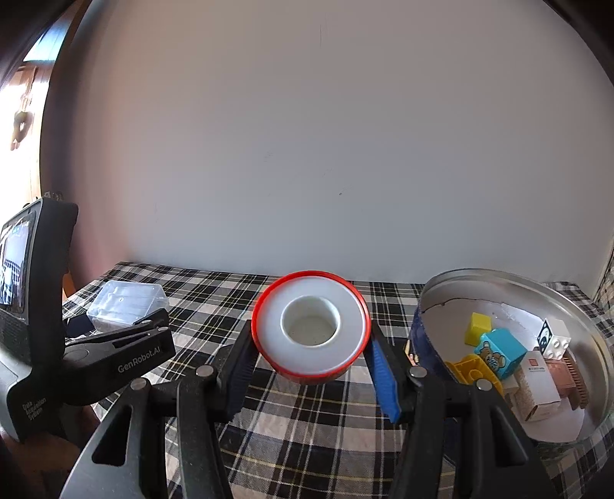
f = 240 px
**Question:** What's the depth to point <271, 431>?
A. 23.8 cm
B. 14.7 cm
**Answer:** B. 14.7 cm

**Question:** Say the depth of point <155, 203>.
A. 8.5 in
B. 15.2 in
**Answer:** B. 15.2 in

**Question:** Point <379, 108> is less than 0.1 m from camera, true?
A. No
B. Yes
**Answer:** A. No

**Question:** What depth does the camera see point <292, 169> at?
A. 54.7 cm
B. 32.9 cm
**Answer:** B. 32.9 cm

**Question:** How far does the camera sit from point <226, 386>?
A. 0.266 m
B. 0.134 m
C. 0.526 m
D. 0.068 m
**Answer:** D. 0.068 m

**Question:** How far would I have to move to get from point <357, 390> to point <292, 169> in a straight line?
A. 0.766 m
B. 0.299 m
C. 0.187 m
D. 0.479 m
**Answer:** B. 0.299 m

